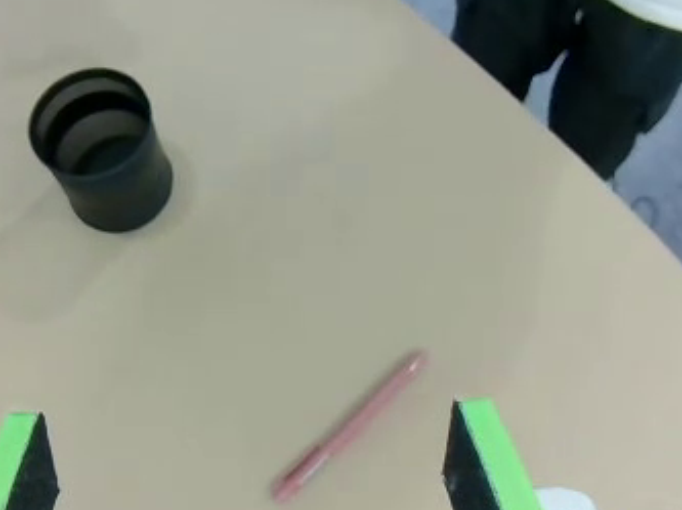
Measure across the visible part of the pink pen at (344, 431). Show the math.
Actual span: about 14.3 cm
Endpoints: (275, 499), (427, 352)
Apparent span = sqrt((427 - 275)^2 + (499 - 352)^2) = 211 px
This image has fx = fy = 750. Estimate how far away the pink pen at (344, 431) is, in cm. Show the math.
Distance from the camera = focal length * actual span / apparent span = 750 * 14.3 / 211 = 50.8 cm
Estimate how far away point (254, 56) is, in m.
0.600
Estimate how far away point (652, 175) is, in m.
1.508
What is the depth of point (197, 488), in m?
0.477
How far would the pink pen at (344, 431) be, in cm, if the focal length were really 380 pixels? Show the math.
Distance from the camera = focal length * actual span / apparent span = 380 * 14.3 / 211 = 25.8 cm
